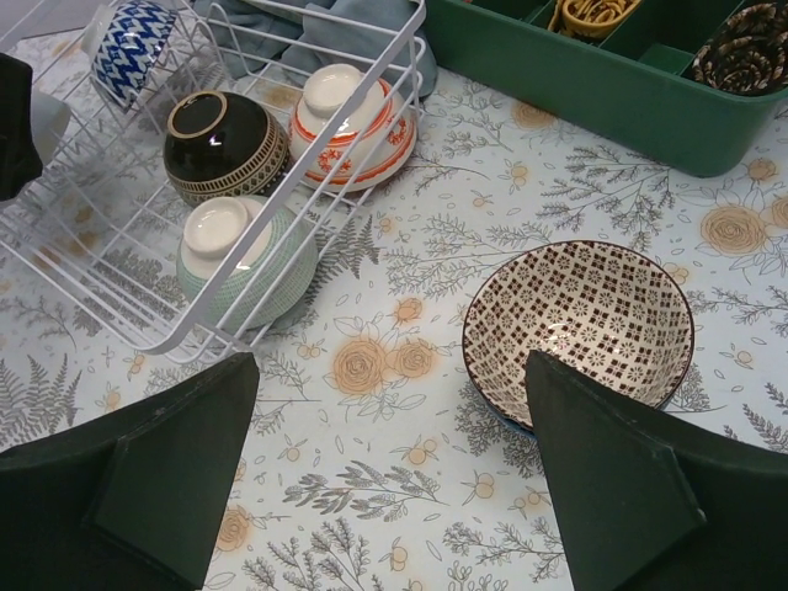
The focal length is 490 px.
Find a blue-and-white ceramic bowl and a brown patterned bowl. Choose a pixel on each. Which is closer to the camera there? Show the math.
Blue-and-white ceramic bowl: pixel (124, 40), depth ≈ 43.5 cm
Brown patterned bowl: pixel (592, 304), depth ≈ 29.9 cm
Comparison: 29.9 < 43.5
Closer to the camera: brown patterned bowl
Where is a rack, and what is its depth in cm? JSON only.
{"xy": [96, 227], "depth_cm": 48.9}
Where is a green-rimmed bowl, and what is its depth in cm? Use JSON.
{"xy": [214, 227], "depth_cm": 33.8}
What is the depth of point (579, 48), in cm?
32.3
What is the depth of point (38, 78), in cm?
61.2
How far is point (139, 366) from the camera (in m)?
0.40
